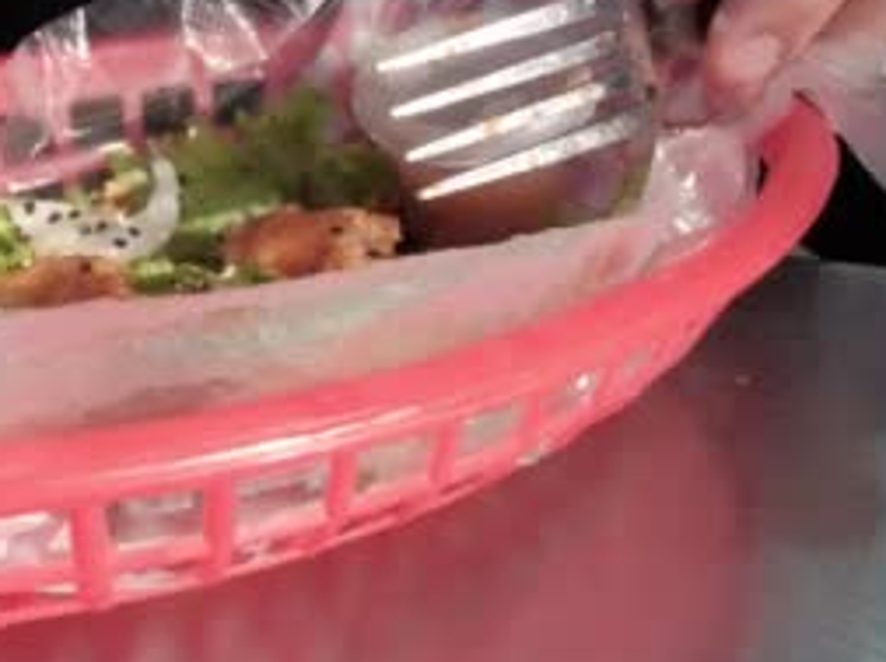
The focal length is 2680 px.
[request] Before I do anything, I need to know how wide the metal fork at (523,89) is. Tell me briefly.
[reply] Approximately 27 mm.
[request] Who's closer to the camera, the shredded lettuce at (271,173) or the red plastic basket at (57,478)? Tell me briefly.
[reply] The red plastic basket is in front.
